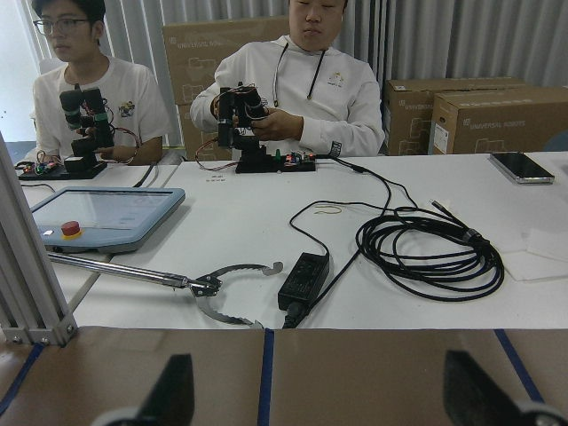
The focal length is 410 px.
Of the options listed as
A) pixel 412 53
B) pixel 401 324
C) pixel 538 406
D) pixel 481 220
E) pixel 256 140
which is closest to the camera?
pixel 538 406

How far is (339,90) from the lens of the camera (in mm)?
1274

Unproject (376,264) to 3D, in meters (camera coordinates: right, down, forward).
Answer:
(0.144, 0.081, 0.653)

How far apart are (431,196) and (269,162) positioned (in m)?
0.392

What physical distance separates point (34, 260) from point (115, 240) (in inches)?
12.37

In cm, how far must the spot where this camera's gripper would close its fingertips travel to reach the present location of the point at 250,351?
27.2

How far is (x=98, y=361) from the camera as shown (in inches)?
16.25

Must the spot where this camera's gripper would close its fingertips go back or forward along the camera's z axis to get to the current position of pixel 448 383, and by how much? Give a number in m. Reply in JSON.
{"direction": "back", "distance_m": 0.019}

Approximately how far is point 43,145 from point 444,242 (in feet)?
4.265

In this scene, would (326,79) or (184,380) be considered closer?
(184,380)

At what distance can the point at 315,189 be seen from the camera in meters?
0.913

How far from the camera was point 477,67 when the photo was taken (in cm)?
300.0

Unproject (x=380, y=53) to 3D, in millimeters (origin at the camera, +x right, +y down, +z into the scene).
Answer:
(669, -1130, 2927)

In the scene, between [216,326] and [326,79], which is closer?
[216,326]

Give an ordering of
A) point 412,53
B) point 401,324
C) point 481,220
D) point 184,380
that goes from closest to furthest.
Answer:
point 184,380, point 401,324, point 481,220, point 412,53

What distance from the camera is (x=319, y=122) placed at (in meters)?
1.176

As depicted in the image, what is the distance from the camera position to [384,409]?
353 millimetres

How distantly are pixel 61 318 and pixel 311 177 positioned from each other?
2.115 ft

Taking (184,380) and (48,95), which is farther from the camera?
(48,95)

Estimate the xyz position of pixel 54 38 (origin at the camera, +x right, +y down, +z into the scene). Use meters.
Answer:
(-0.665, -0.502, 1.182)

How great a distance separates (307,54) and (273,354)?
109.6cm

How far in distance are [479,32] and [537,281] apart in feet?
9.339

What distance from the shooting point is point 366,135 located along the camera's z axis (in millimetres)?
1244

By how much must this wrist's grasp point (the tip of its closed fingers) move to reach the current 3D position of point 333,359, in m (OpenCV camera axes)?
(0.034, 0.085, 0.241)

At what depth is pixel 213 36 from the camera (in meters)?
2.536

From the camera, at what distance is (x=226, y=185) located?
95.0 cm

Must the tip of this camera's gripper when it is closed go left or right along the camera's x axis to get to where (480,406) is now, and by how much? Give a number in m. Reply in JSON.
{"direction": "right", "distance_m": 0.044}
